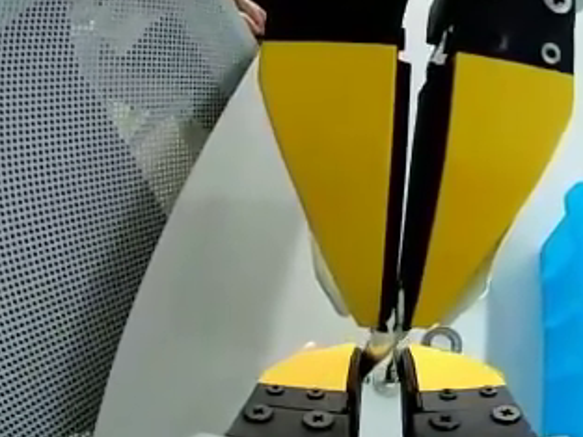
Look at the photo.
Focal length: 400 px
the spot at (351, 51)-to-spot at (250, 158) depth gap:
176 mm
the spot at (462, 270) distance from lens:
74 mm
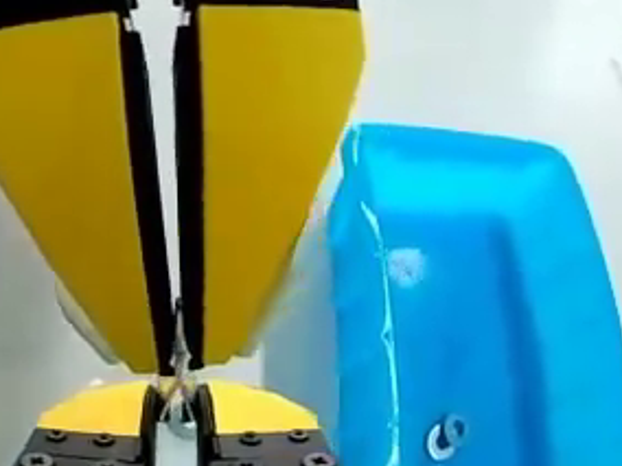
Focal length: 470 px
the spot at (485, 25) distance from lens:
349 mm
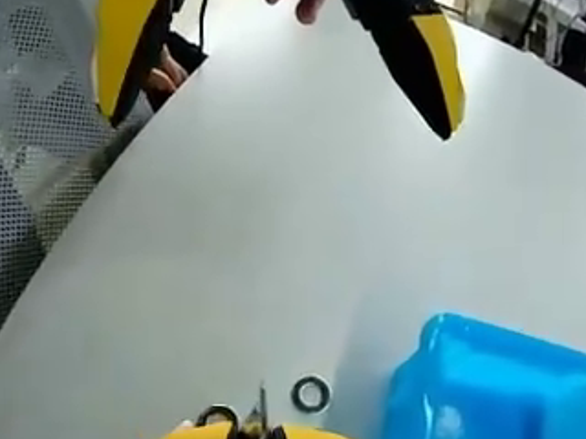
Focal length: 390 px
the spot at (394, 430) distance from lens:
149 mm
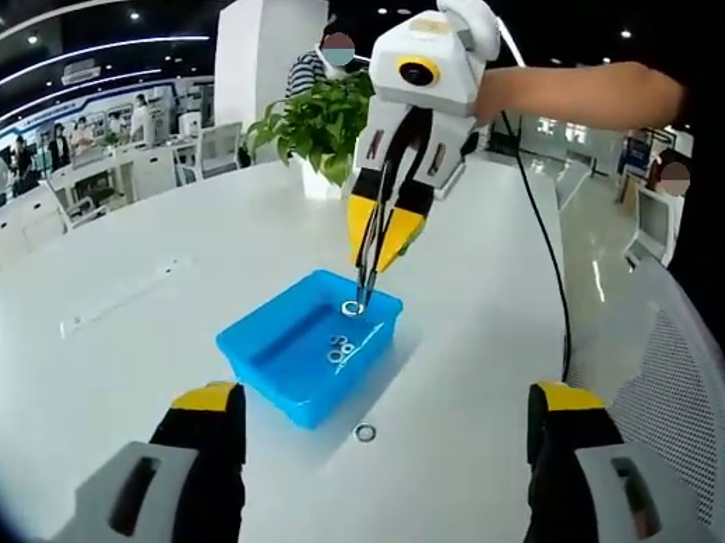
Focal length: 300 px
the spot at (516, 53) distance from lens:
3322 mm
